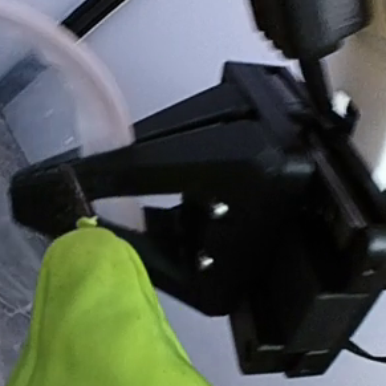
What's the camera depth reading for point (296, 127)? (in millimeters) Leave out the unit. 133
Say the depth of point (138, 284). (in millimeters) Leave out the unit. 97
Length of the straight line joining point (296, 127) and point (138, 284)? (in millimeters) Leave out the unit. 68
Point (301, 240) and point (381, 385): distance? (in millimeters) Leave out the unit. 565
